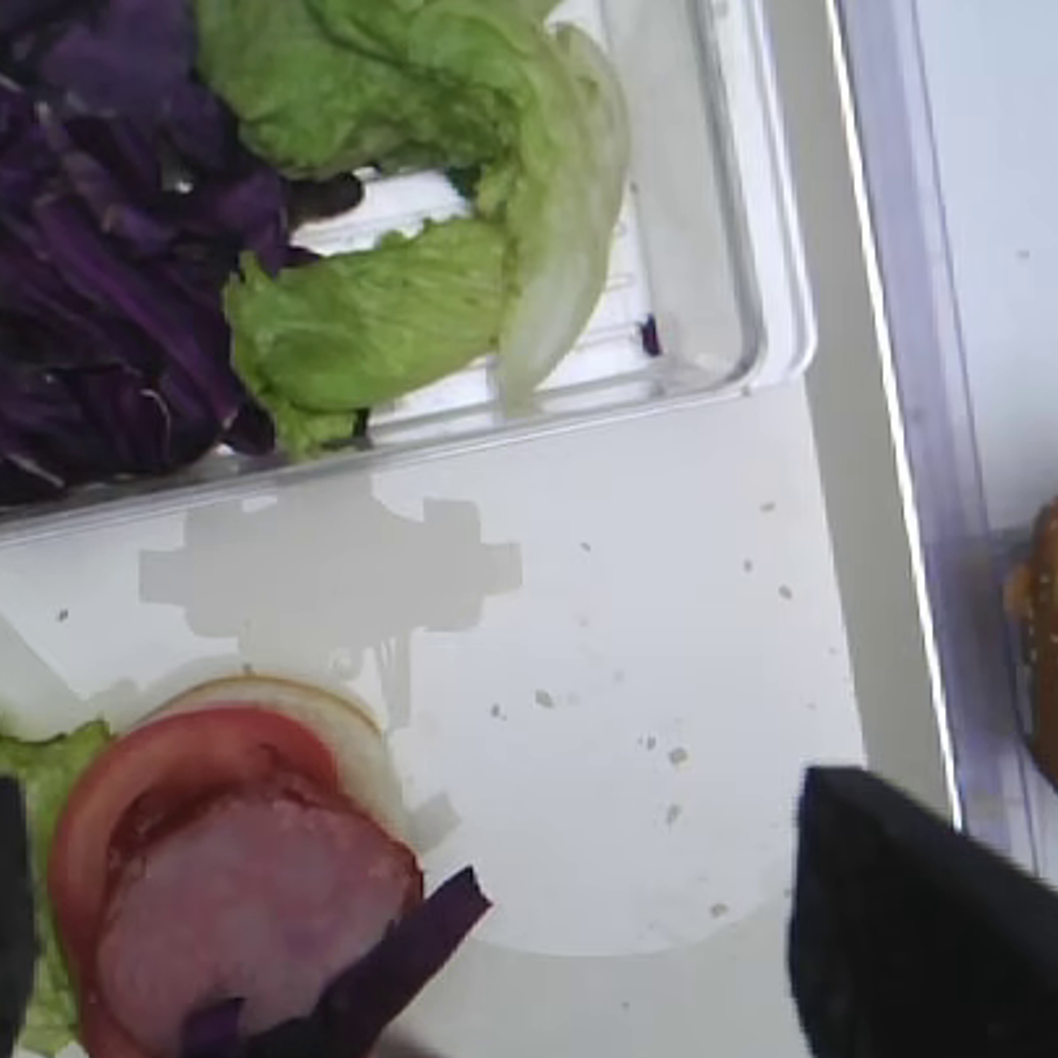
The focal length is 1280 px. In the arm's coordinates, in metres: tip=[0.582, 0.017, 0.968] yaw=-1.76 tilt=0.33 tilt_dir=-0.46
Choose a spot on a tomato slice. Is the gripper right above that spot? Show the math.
Tomato slice: at (155, 787)
Spot straight below the gripper: (334, 648)
Error right in the picture ≈ -0.037 m
Error up in the picture ≈ -0.023 m
Picture right, in the arm's axes = (cos(yaw), sin(yaw)) = (cos(-1.76), sin(-1.76)) = (-0.188, -0.982)
Picture up, in the arm's axes = (-sin(yaw), cos(yaw)) = (0.982, -0.188)
Move = error right × picture right + error up × picture up = -0.037 × (-0.188, -0.982) + (-0.023) × (0.982, -0.188) = (-0.016, 0.041) m
New position = tip + move = (0.582, 0.017) + (-0.016, 0.041) = (0.566, 0.058) m
Distance to move = √((-0.016)² + 0.041²) = 0.044 m
Lined up (within 0.02 m)? 0.044 ≥ 0.02, so no
